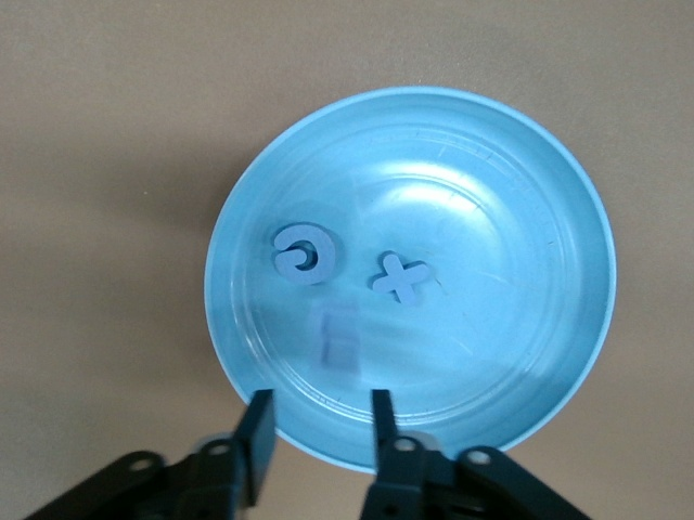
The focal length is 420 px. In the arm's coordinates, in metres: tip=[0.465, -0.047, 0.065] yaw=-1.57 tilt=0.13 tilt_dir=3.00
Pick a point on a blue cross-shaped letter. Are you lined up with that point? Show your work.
Blue cross-shaped letter: pixel (398, 278)
Going straight down, the gripper lands at: (330, 346)
Offset right in the image ≈ 0.036 m
Offset up in the image ≈ 0.037 m
Image right, in the arm's axes = (cos(yaw), sin(yaw)) = (cos(-1.57), sin(-1.57)) = (0.001, -1.000)
Image up, in the arm's axes = (-sin(yaw), cos(yaw)) = (1.000, 0.001)
Move = offset right × image right + offset up × image up = 0.036 × (0.001, -1.000) + 0.037 × (1.000, 0.001) = (0.037, -0.036) m
Target = tip + move = (0.465, -0.047) + (0.037, -0.036) = (0.502, -0.083) m
Distance to move = √(0.037² + (-0.036)²) = 0.052 m
Lined up (within 0.02 m)? 0.052 ≥ 0.02, so no
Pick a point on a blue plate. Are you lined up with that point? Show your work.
Blue plate: pixel (413, 246)
Going straight down, the gripper lands at: (330, 346)
Offset right in the image ≈ 0.043 m
Offset up in the image ≈ 0.053 m
Image right, in the arm's axes = (cos(yaw), sin(yaw)) = (cos(-1.57), sin(-1.57)) = (0.001, -1.000)
Image up, in the arm's axes = (-sin(yaw), cos(yaw)) = (1.000, 0.001)
Move = offset right × image right + offset up × image up = 0.043 × (0.001, -1.000) + 0.053 × (1.000, 0.001) = (0.053, -0.043) m
Target = tip + move = (0.465, -0.047) + (0.053, -0.043) = (0.518, -0.090) m
Distance to move = √(0.053² + (-0.043)²) = 0.068 m
Lined up (within 0.02 m)? 0.068 ≥ 0.02, so no
